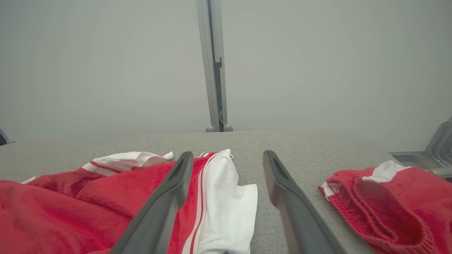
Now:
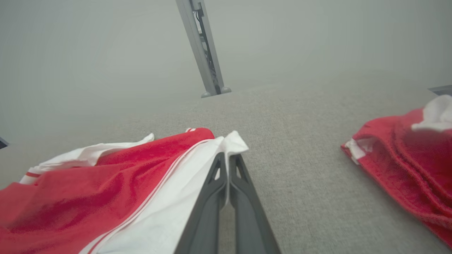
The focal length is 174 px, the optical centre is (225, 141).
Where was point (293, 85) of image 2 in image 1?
[287, 135]
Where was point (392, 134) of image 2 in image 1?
[352, 182]
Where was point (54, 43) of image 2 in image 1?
[89, 62]
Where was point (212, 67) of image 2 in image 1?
[220, 107]
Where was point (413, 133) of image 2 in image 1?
[363, 182]
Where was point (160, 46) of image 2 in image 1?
[180, 82]
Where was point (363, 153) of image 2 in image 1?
[332, 193]
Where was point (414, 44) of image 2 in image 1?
[387, 115]
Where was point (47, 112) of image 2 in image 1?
[58, 118]
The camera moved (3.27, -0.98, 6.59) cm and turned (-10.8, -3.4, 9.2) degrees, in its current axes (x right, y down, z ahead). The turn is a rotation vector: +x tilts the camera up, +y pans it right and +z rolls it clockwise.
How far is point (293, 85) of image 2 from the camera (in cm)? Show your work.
In image 1: (287, 135)
Lens distortion: small
With the camera's turn undone = (287, 135) rotated by (10.8, 3.4, -9.2) degrees = (296, 90)
Disparity in y = 90 - 85 = 5 px, too small to triangulate
Estimated depth ≈ 32.1 cm
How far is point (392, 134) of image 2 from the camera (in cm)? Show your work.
In image 1: (352, 182)
Lens distortion: too large to triangulate
Estimated depth ≈ 14.6 cm
